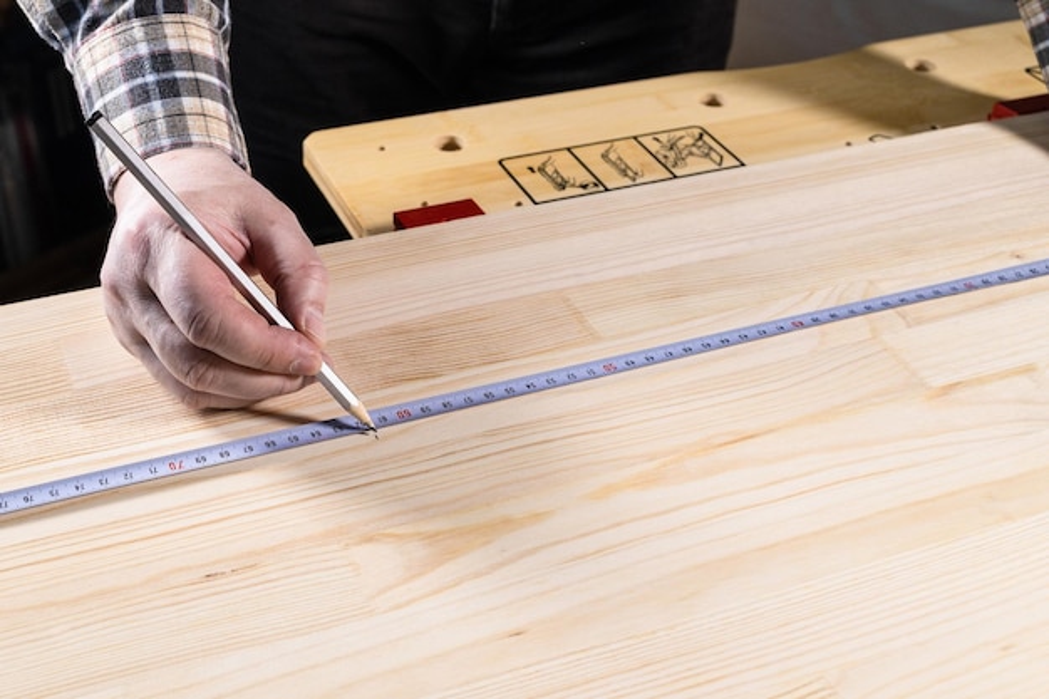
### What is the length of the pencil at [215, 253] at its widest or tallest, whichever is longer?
Estimated 6.7 in.

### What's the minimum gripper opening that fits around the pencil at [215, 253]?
Maybe 0.2 in.

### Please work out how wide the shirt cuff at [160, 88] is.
Close to 3.5 in.

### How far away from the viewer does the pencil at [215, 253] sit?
I'd estimate 28.2 in.

